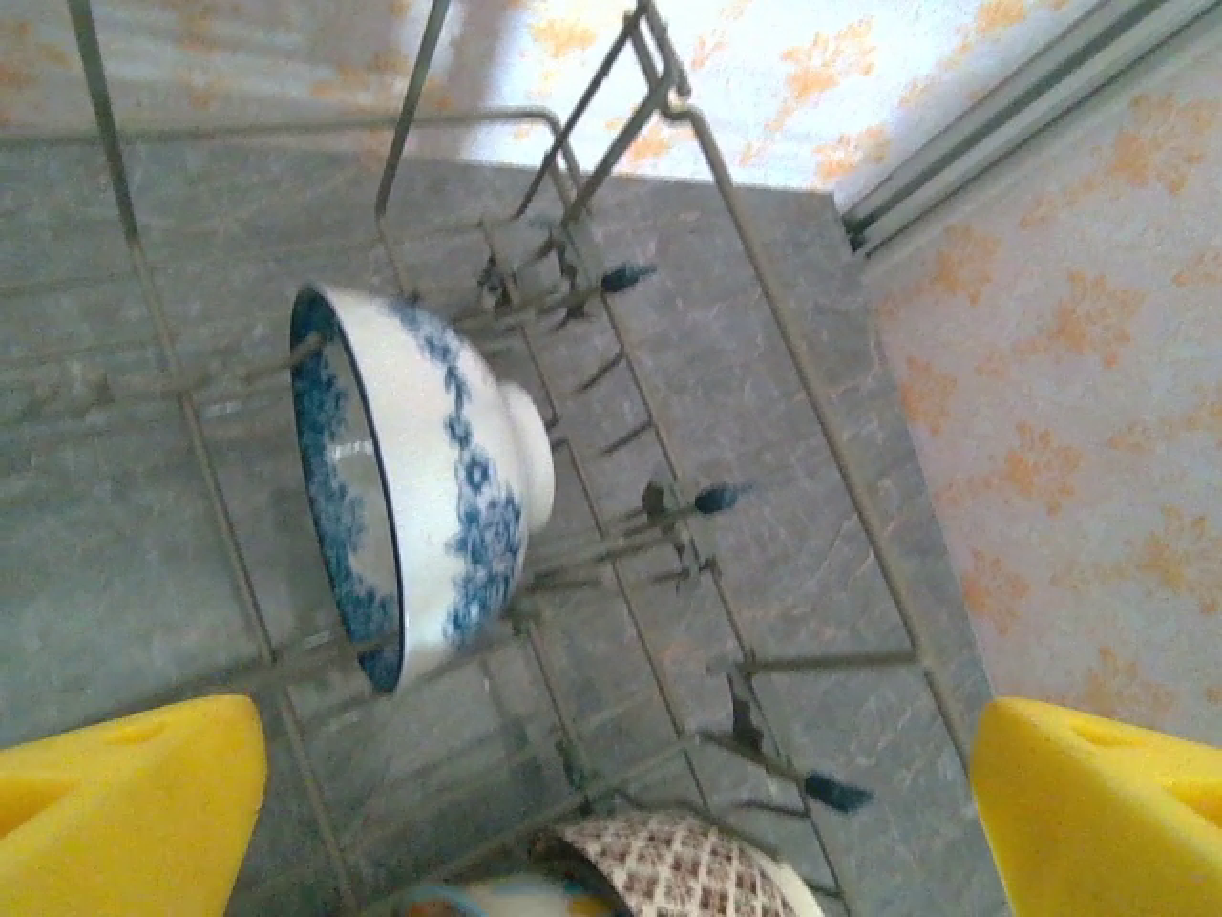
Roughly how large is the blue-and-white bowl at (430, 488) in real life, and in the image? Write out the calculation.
Physical span ≈ 9.0 cm
Edge pixels: (391, 300), (467, 644)
Span in pixels = sqrt((467 - 391)^2 + (644 - 300)^2) = 352 px
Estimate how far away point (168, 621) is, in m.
0.267
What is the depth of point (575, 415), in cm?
36.5
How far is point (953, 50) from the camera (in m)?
0.392
